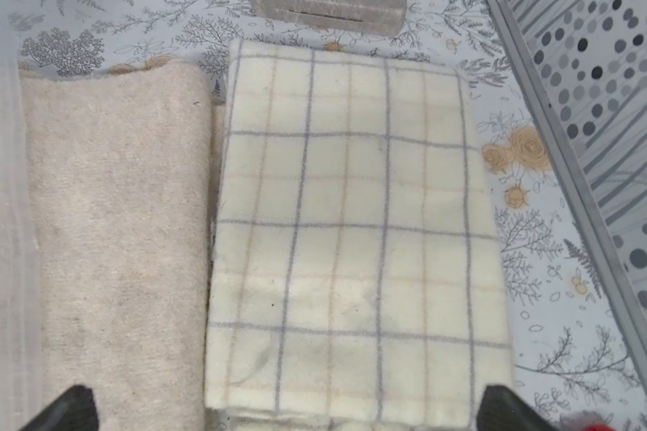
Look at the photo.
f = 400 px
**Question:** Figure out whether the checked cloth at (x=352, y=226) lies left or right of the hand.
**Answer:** Right, I think.

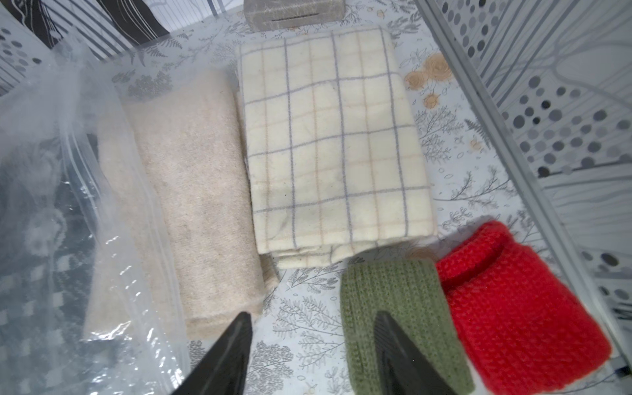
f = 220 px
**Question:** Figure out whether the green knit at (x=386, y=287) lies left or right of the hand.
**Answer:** Right, I think.

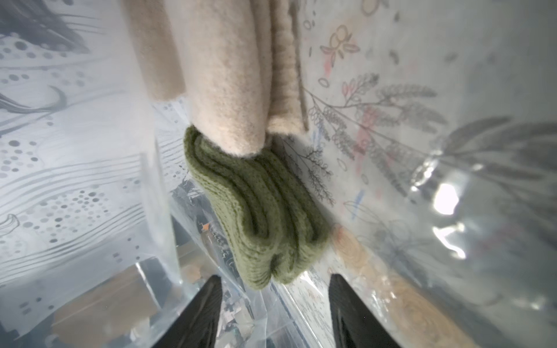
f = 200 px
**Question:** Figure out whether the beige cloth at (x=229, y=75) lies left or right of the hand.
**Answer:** Left, I think.

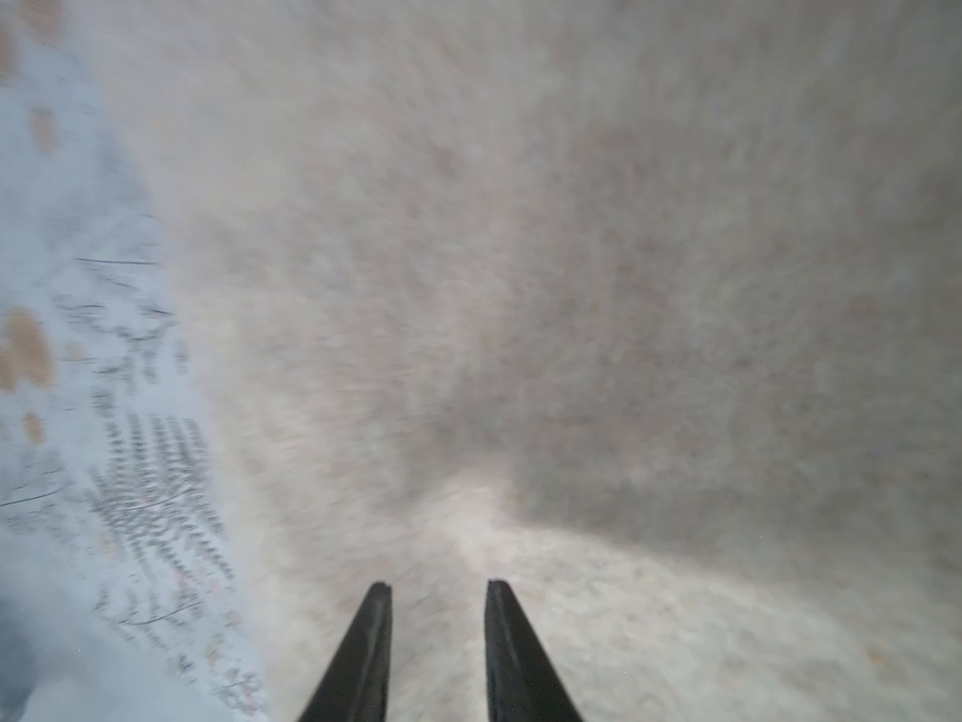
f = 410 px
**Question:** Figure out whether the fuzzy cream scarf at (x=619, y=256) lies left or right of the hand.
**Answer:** Right, I think.

